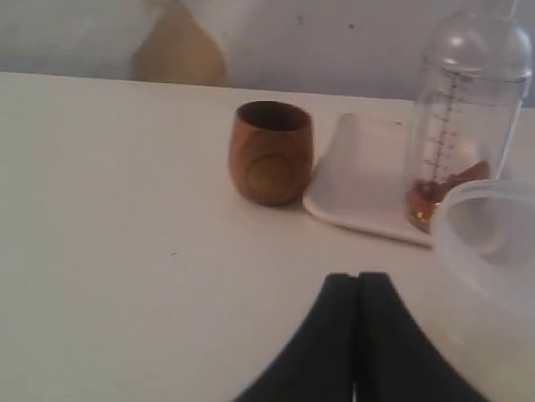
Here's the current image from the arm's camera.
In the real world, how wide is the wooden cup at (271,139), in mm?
approx. 62mm
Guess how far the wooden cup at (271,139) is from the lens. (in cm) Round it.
approx. 39cm
